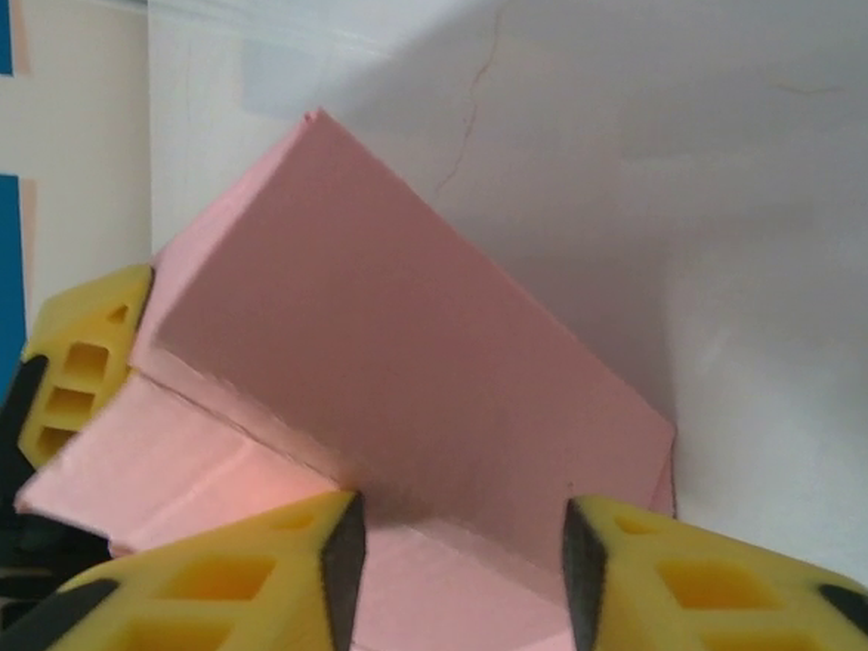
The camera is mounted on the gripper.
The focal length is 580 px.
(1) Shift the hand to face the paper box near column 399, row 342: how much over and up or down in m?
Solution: left by 0.010 meters / up by 0.028 meters
